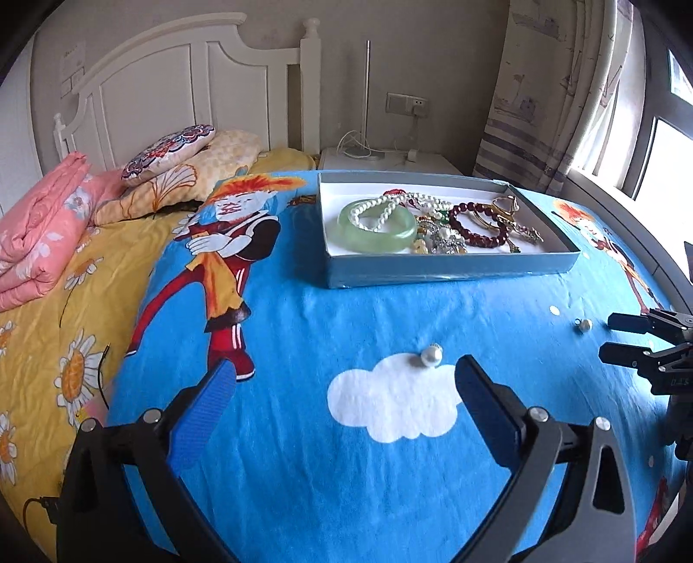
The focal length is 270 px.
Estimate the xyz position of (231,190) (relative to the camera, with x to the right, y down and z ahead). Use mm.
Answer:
(-162, -134, 339)

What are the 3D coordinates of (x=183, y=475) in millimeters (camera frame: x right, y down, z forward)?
(-91, 108, 101)

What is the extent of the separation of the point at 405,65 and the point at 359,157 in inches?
17.73

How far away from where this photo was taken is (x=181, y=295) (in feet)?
0.65

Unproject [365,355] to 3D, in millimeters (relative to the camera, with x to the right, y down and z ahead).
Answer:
(13, 45, 168)

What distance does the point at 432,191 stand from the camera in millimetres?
333

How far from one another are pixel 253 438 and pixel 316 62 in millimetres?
1054

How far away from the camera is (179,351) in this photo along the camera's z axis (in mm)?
160

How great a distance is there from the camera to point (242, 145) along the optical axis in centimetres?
79.0

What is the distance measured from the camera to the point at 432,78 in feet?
2.55

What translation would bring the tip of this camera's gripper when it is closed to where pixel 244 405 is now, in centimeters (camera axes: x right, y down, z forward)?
(-6.0, 3.6, 0.9)

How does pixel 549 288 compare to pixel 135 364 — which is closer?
pixel 135 364

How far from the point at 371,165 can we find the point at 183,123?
0.81m

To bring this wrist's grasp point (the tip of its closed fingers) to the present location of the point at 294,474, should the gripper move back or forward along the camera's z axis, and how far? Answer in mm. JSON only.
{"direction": "back", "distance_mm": 18}

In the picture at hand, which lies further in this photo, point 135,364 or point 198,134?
point 198,134

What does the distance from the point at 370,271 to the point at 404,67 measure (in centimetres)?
101.4

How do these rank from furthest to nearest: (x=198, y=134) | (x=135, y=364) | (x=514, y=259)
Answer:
(x=198, y=134) > (x=514, y=259) > (x=135, y=364)

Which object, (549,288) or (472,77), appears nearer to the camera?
(549,288)

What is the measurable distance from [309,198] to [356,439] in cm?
27.2

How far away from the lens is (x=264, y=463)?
0.12 meters

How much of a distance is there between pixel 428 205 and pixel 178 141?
0.80 m

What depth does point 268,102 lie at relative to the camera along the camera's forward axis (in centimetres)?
80.9

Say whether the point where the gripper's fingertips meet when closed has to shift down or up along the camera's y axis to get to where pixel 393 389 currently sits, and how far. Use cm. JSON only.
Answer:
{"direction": "down", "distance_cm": 2.8}

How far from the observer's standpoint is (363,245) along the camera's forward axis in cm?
23.2

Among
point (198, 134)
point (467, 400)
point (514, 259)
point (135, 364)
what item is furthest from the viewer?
point (198, 134)

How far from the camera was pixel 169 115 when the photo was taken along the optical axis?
0.77 meters

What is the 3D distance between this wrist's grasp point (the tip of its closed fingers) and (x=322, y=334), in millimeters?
50
